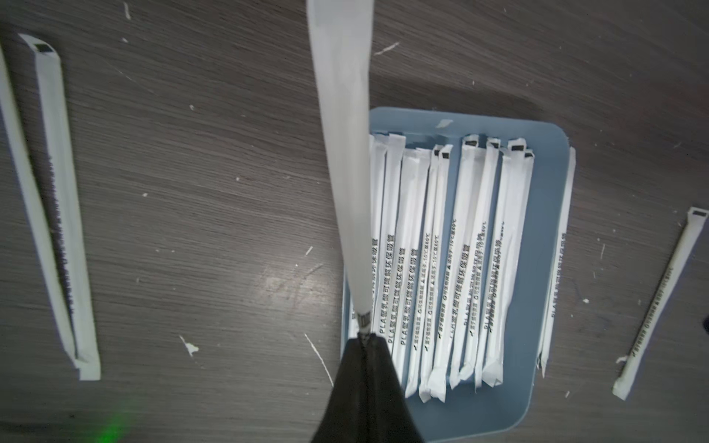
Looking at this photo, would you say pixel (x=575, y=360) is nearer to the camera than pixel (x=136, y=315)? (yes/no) No.
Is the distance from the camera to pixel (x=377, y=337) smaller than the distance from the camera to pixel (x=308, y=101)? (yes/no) Yes.
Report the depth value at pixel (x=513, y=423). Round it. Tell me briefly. 9 in or so.
